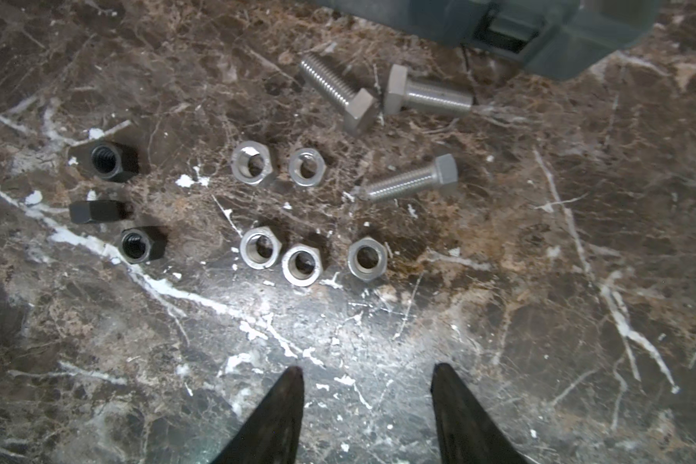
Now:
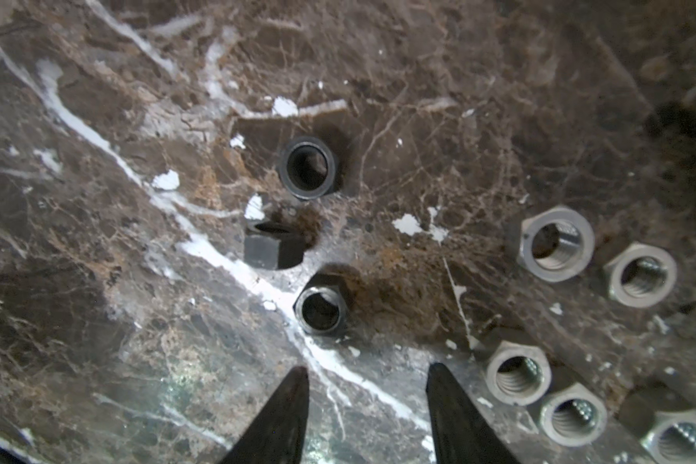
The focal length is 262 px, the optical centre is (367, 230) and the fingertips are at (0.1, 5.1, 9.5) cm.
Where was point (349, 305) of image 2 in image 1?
[163, 242]
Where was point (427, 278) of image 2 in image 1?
[206, 211]
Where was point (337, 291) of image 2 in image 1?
[141, 230]
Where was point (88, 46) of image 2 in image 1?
out of view
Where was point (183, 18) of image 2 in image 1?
[26, 99]
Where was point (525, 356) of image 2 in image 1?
[259, 234]
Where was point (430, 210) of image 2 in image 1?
[195, 168]
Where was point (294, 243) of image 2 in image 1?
[104, 205]
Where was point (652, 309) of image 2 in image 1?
[339, 188]
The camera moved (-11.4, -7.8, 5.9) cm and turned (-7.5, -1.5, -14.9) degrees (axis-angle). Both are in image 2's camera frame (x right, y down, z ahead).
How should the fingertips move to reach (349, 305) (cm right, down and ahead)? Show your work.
Same point in image 1: (163, 242)
Lens distortion: small
Corrected for the turn = (163, 242) rotated by (7.5, 1.5, 14.9) degrees = (179, 156)
Parallax in x = 179 - 349 = -170 px
Pixels from centre = 179 - 367 = -188 px
Depth = (focal length * move right - pixels from centre * move ahead) / parallax = (262 * (-11.4) - (-188) * 5.9) / (-170) = (-2986.8 - (-1109.2)) / (-170) = -1877.6 / (-170) = 11.0 cm
Right of the camera: about -0.8 cm
Down from the camera: about 3.0 cm
Offset = (right, down, depth) - fingertips = (-0.8, 3.0, 11.0) - (0.1, 5.1, 9.5) = (-0.9, -2.1, 1.5) cm
Would the fingertips close on that exact spot? no
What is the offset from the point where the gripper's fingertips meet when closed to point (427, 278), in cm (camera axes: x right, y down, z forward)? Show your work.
Same point in image 1: (206, 211)
Lens distortion: small
Corrected for the turn = (206, 211) rotated by (7.5, 1.5, 14.9) degrees = (226, 136)
Parallax in x = 226 - 427 = -201 px
Pixels from centre = 226 - 367 = -141 px
Depth = (focal length * move right - pixels from centre * move ahead) / parallax = (262 * (-11.4) - (-141) * 5.9) / (-201) = (-2986.8 - (-831.9)) / (-201) = -2154.9 / (-201) = 10.7 cm
Right of the camera: about 2.4 cm
Down from the camera: about 1.8 cm
Offset = (right, down, depth) - fingertips = (2.4, 1.8, 10.7) - (0.1, 5.1, 9.5) = (2.3, -3.3, 1.2) cm
Would the fingertips close on that exact spot? no
